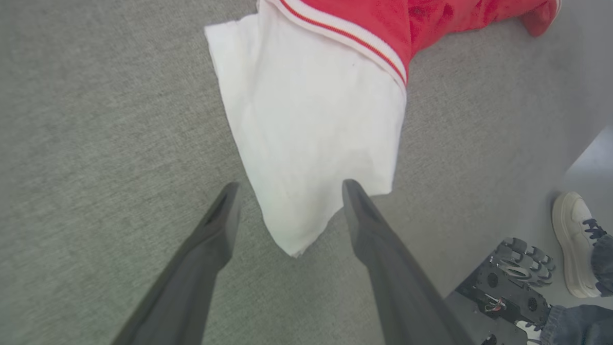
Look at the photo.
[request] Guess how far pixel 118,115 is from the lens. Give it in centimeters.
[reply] 12.6
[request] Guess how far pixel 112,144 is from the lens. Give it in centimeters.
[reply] 12.3
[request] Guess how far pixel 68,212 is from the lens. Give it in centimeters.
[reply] 11.4
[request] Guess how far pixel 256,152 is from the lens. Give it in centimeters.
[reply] 14.5
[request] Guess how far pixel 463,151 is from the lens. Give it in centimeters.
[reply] 19.0
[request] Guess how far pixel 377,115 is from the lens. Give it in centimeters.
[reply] 14.3
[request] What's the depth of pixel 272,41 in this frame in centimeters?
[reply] 15.1
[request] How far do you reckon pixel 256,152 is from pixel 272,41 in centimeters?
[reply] 6.9
